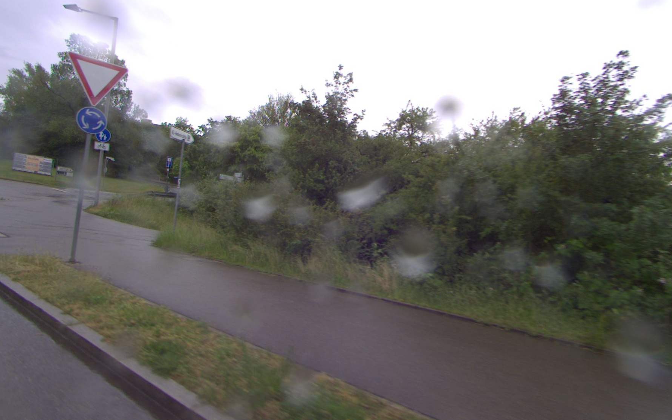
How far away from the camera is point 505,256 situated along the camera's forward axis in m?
8.30

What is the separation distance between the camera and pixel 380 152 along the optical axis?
57.3ft

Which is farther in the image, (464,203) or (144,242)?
(144,242)

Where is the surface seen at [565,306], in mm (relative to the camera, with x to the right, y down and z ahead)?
(3836, 1541, 6109)

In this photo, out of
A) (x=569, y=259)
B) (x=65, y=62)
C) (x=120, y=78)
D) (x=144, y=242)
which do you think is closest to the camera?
(x=65, y=62)

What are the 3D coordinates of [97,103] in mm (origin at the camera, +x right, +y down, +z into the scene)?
(-3907, -1681, 6237)

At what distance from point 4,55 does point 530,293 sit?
8.95 m

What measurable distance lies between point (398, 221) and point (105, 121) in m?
7.11

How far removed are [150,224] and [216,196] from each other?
23.2 ft

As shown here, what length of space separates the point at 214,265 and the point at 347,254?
336 centimetres

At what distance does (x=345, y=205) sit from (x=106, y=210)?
11.9 meters

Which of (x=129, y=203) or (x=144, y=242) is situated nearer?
(x=144, y=242)

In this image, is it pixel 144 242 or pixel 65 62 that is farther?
pixel 144 242

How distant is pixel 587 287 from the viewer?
20.9ft

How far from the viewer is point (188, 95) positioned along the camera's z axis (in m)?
6.89

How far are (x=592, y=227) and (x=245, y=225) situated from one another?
8.00 metres

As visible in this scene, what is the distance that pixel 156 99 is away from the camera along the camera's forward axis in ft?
21.9

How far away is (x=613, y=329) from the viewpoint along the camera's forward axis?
16.4 ft

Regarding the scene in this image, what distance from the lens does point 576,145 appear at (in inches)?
270

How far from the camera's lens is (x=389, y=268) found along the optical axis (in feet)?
27.4

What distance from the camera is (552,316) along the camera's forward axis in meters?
5.94

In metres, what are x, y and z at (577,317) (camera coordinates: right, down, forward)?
(3.99, 1.70, 6.03)

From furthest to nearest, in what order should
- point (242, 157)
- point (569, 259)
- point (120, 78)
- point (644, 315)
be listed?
point (242, 157) > point (569, 259) > point (120, 78) > point (644, 315)
